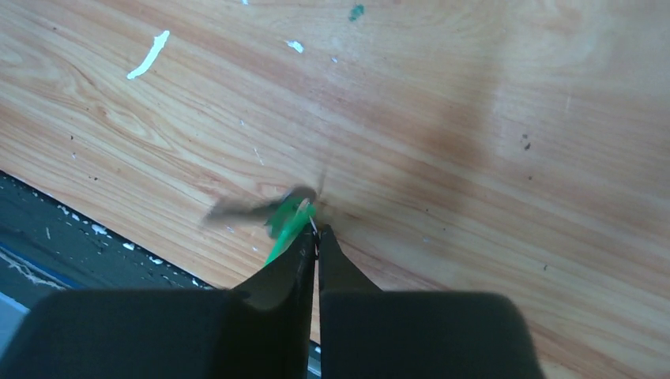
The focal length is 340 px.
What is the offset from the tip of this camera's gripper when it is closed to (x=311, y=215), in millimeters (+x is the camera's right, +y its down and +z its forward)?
(-3, -7, 2)

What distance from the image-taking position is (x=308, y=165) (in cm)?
14.3

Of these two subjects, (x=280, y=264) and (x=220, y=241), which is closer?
(x=280, y=264)

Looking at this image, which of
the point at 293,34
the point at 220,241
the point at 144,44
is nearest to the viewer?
the point at 293,34

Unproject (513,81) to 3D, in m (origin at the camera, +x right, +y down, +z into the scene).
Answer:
(0.058, -0.034, 0.108)

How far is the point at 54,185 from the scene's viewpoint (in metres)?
0.204

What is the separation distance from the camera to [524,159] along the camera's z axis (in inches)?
4.54

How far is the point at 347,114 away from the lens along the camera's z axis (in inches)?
5.10

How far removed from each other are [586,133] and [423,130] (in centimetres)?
5.0

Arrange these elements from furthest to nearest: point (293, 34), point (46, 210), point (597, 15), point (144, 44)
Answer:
point (46, 210)
point (144, 44)
point (293, 34)
point (597, 15)

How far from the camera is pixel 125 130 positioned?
0.556 ft

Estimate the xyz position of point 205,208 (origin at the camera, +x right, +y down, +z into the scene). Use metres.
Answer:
(-0.064, 0.011, 0.171)

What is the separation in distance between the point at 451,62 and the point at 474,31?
11mm

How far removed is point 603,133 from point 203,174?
15.8 cm

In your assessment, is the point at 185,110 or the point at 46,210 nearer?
the point at 185,110

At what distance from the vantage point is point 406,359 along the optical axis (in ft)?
0.096

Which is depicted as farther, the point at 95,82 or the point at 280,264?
the point at 95,82

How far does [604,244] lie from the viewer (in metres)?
0.117

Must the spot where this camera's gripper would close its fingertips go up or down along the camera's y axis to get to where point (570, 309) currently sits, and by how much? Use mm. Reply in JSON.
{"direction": "down", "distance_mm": 27}

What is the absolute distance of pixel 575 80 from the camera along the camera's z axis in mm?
102

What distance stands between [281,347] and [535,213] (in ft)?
0.348

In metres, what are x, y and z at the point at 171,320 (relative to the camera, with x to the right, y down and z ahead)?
(-0.015, 0.012, 0.031)

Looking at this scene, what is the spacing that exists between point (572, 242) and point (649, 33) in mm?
68

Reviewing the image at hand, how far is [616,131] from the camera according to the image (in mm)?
104

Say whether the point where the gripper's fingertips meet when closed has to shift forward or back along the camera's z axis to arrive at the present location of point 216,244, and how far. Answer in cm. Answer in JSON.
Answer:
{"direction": "forward", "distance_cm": 2.9}

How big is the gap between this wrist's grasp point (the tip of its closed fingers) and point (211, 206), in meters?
0.059

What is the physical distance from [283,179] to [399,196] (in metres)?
0.051
